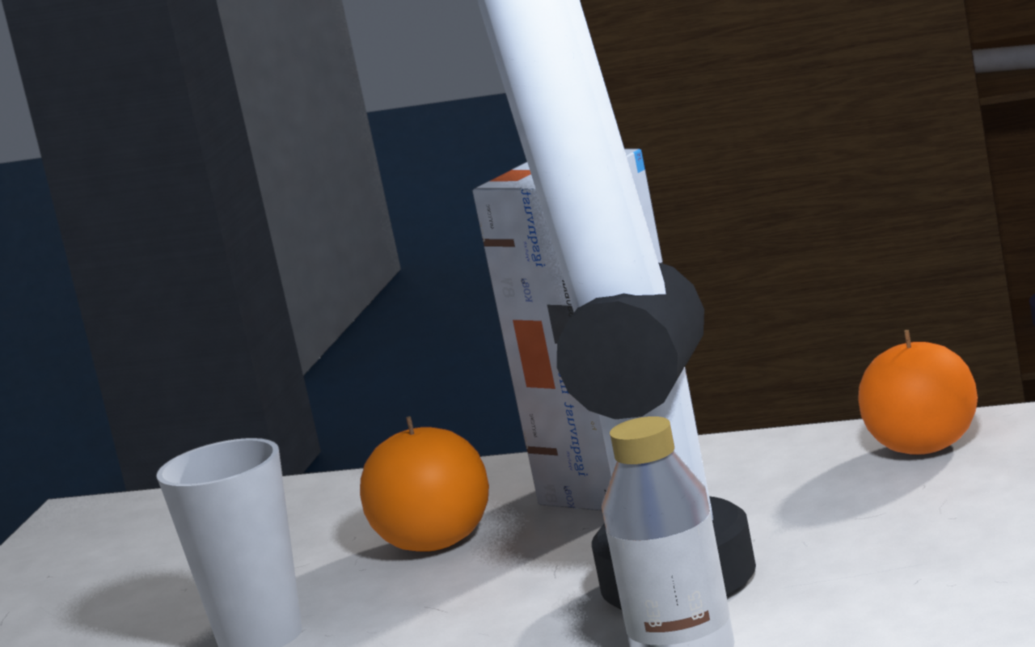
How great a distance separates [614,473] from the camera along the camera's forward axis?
1.35 meters

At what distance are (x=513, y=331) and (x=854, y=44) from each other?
1.31 meters

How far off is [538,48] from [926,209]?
1549 millimetres

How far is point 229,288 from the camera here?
151.18 inches

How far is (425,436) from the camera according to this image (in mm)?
1564

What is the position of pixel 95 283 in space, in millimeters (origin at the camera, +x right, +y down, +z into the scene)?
(-595, -56, 3889)

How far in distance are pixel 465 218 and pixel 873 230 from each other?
7.953ft

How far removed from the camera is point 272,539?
1470 mm

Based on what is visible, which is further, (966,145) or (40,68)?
(40,68)

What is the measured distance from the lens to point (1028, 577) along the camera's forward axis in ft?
4.54

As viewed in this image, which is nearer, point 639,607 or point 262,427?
point 639,607

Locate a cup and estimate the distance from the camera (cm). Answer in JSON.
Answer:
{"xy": [236, 539], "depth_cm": 145.9}

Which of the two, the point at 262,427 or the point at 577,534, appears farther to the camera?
the point at 262,427

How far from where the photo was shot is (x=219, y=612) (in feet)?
4.85

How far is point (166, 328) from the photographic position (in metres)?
3.88

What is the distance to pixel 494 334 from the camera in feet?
14.73

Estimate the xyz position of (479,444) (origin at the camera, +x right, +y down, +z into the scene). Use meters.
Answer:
(-0.054, 0.174, 3.985)

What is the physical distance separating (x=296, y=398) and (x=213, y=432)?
151 millimetres
